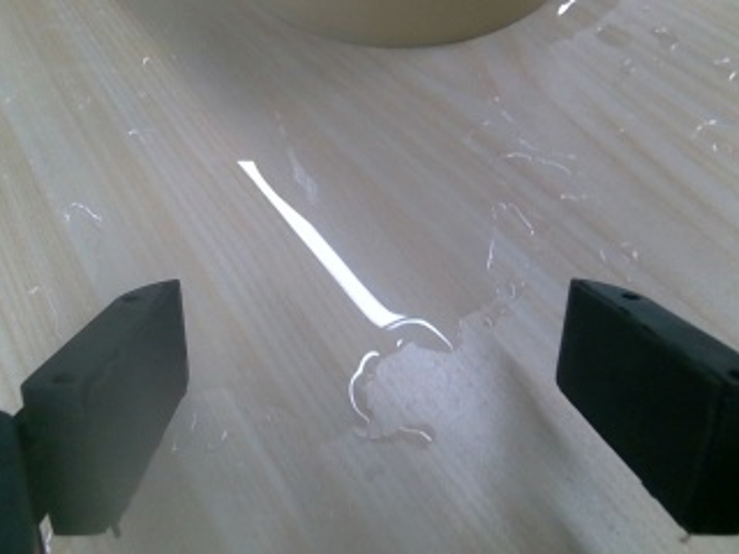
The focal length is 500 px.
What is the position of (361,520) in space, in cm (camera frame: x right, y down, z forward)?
(-0.2, 5.3, 10.9)

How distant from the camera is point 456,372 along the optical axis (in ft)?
0.407

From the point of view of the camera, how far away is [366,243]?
0.139m

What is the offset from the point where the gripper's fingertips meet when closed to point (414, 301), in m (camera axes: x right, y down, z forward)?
(0.012, 0.000, 0.019)

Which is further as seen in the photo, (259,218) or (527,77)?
(527,77)

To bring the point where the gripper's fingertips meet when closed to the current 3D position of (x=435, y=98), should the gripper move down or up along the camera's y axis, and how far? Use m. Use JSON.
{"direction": "up", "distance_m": 0.064}

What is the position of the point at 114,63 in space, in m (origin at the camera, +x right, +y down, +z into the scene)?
(-0.090, -0.075, 0.169)

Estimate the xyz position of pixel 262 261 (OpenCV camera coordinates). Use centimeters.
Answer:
(-3.0, -0.4, 13.6)

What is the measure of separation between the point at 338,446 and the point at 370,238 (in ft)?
0.183

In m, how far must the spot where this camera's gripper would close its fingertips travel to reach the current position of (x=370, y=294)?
0.020

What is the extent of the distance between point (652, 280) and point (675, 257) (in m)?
0.010

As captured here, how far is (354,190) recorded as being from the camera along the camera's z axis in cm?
14.7

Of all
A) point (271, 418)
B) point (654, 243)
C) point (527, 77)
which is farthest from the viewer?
point (527, 77)

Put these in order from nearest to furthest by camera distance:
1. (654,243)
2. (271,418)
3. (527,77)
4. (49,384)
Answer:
(49,384)
(271,418)
(654,243)
(527,77)

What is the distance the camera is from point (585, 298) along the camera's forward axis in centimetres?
9.1

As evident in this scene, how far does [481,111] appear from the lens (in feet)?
0.526

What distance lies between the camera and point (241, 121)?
0.158 metres

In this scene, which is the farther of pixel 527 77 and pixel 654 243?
pixel 527 77

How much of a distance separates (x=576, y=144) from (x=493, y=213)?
0.037 m

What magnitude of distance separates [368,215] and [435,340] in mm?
40

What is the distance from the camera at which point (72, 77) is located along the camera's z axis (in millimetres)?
166

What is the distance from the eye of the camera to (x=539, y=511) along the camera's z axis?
11.1 cm

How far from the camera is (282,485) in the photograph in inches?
4.39

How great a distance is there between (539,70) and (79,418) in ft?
0.544

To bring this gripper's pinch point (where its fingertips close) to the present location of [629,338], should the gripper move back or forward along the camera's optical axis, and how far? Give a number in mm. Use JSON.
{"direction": "back", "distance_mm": 31}

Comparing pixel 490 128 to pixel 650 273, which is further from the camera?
pixel 490 128
